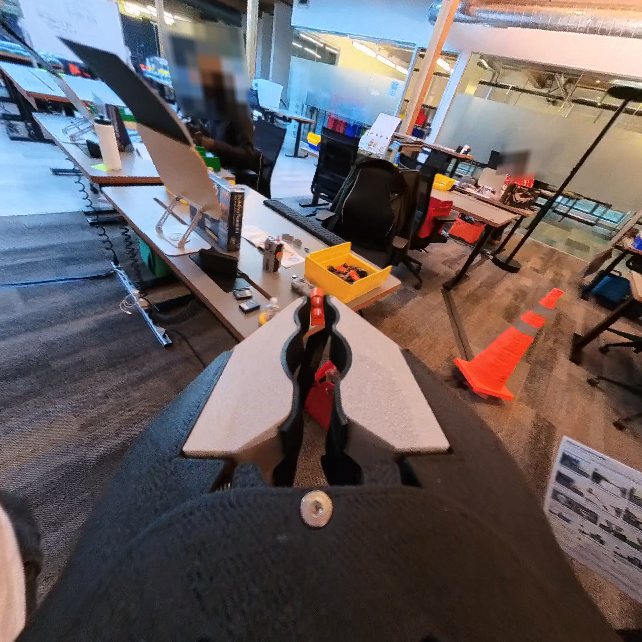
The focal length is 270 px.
Quick one: depth of the stand seen at (180, 174) in cm?
90.3
Depth reading at the printed sheet seen at (597, 514) in cm?
89.7
What depth does the camera see pixel (605, 142) at in cm?
425.8
